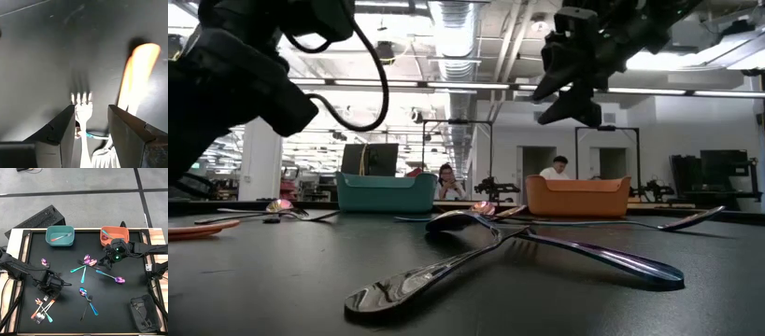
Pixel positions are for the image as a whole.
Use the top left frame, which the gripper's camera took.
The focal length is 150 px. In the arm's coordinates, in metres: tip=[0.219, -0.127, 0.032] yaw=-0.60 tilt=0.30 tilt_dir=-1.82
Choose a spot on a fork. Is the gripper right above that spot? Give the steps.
Fork: pixel (82, 103)
Where the gripper would land: (84, 79)
Error right in the picture ~ -0.001 m
Error up in the picture ~ -0.030 m
Picture right, in the arm's axes = (cos(yaw), sin(yaw)) = (cos(-0.60), sin(-0.60)) = (0.825, -0.565)
Picture up, in the arm's axes = (-sin(yaw), cos(yaw)) = (0.565, 0.825)
Move = error right * picture right + error up * picture up = -0.001 * (0.825, -0.565) + (-0.030) * (0.565, 0.825) = (-0.018, -0.024) m
Target = tip + move = (0.219, -0.127) + (-0.018, -0.024) = (0.201, -0.151) m
Length of the move = sqrt((-0.018)**2 + (-0.024)**2) = 0.030 m
Lined up (within 0.02 m)? 0.030 >= 0.02, so no
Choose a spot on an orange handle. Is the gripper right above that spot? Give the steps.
Orange handle: pixel (139, 70)
Where the gripper would land: (84, 79)
Error right in the picture ~ 0.046 m
Error up in the picture ~ 0.014 m
Picture right, in the arm's axes = (cos(yaw), sin(yaw)) = (cos(-0.60), sin(-0.60)) = (0.825, -0.565)
Picture up, in the arm's axes = (-sin(yaw), cos(yaw)) = (0.565, 0.825)
Move = error right * picture right + error up * picture up = 0.046 * (0.825, -0.565) + 0.014 * (0.565, 0.825) = (0.046, -0.014) m
Target = tip + move = (0.219, -0.127) + (0.046, -0.014) = (0.265, -0.141) m
Length of the move = sqrt(0.046**2 + (-0.014)**2) = 0.048 m
Lined up (within 0.02 m)? 0.048 >= 0.02, so no
